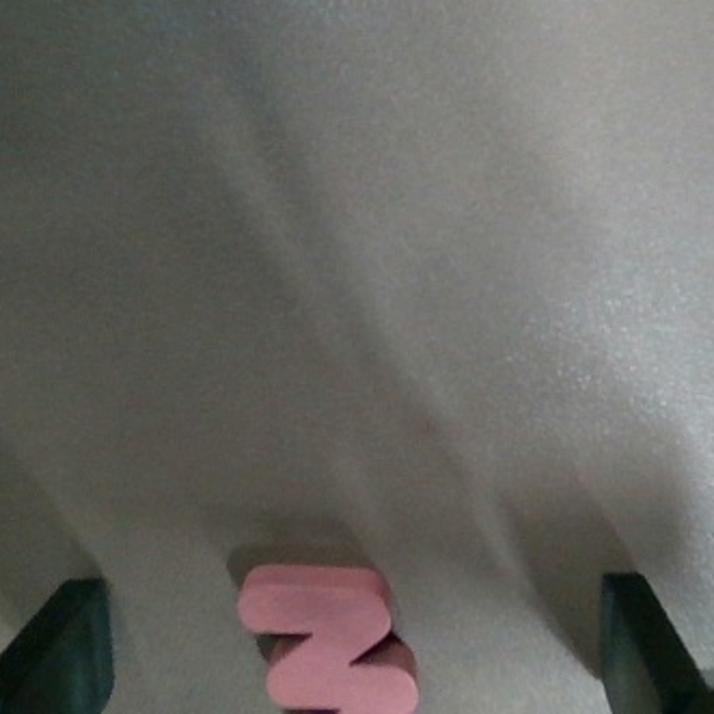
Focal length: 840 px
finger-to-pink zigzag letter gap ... 2.8 cm.
